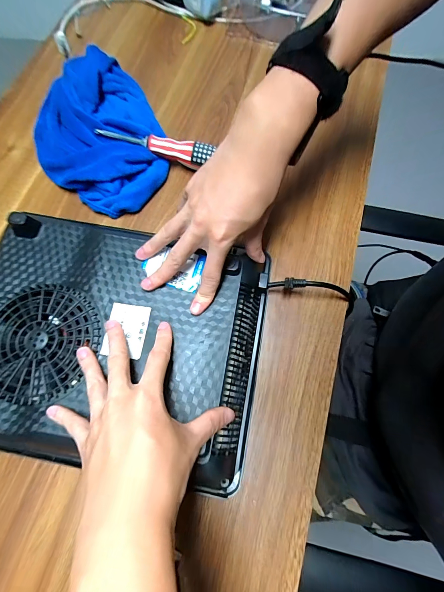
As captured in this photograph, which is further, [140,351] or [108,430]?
[140,351]

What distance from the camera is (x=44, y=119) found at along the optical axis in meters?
0.444

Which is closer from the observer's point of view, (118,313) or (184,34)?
(118,313)

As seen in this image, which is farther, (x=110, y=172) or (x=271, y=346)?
(x=110, y=172)

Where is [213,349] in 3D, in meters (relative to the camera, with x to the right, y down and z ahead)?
(-0.008, 0.054, 0.301)

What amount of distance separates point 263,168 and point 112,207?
0.787 feet

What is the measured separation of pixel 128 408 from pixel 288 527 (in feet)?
0.697

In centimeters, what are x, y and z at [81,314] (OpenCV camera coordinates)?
(-15.0, 1.9, 31.8)

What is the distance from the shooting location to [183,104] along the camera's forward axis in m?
0.485

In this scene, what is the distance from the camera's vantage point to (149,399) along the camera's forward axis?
0.745ft

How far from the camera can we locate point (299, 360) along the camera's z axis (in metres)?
0.347

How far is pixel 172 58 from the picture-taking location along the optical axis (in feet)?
1.808

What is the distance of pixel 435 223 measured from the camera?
1.680ft

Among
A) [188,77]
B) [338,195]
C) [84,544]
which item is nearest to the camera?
[84,544]

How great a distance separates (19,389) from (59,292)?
10.3cm

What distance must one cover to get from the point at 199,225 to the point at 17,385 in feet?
0.769

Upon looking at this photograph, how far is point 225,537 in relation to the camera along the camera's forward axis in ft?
0.961

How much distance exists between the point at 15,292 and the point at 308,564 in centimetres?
46.1

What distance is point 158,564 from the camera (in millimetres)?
160

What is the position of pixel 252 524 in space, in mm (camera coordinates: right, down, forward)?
(31, 228, 297)

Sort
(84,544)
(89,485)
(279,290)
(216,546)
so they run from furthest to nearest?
1. (279,290)
2. (216,546)
3. (89,485)
4. (84,544)

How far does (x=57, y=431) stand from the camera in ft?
0.901

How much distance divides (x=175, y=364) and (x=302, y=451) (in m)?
0.163
